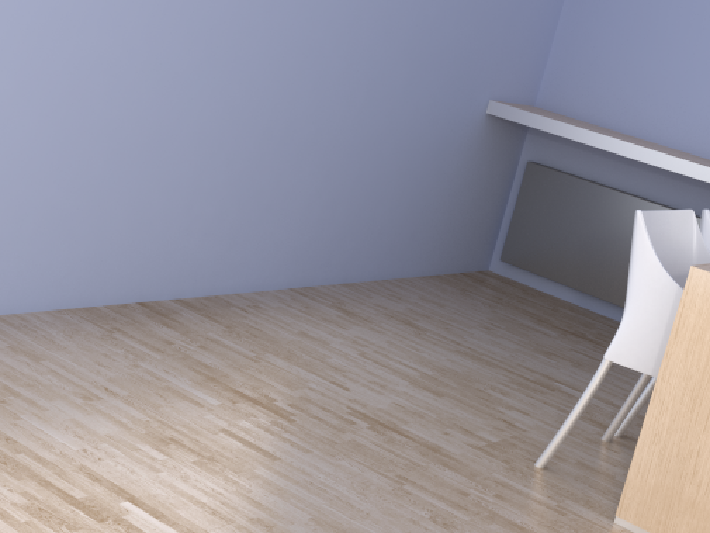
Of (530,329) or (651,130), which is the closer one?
(530,329)

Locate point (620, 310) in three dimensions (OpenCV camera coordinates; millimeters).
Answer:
(1233, 200, 5793)

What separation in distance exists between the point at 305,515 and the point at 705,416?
41.7 inches

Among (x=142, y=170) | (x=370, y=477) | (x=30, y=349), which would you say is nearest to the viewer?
(x=370, y=477)

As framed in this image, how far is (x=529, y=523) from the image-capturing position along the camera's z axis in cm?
320

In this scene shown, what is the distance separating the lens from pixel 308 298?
477cm

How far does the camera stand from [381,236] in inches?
207

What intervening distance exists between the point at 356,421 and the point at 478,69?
7.61ft

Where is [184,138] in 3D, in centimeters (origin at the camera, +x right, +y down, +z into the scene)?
(-56, -42, 407)

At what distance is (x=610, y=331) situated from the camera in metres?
5.56

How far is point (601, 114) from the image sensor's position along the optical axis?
5.80m

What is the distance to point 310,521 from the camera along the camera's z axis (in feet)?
9.48

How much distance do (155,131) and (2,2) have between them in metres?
0.76

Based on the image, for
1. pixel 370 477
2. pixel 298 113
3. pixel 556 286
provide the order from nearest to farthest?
pixel 370 477, pixel 298 113, pixel 556 286

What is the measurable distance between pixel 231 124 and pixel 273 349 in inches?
30.9

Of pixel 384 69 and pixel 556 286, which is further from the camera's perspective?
pixel 556 286

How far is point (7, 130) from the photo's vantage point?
11.4 feet

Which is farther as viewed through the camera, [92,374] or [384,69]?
[384,69]

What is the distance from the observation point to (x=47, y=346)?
3540 millimetres

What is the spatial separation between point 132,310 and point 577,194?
2514mm

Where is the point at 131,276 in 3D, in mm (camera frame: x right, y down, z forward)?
(-726, 29, 4088)

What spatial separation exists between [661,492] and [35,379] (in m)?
1.65

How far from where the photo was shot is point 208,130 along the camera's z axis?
4.15m
